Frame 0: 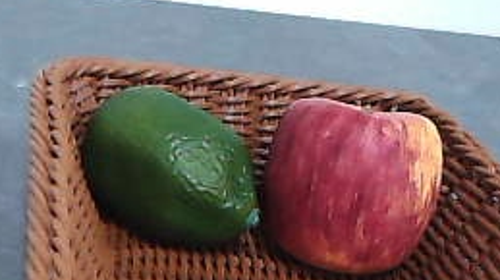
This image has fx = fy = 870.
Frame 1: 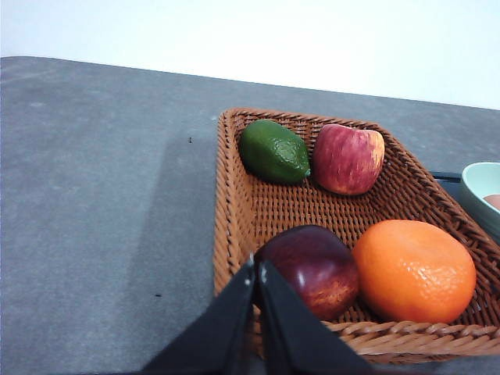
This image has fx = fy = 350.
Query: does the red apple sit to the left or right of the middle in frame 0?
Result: Right.
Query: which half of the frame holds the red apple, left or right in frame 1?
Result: Right.
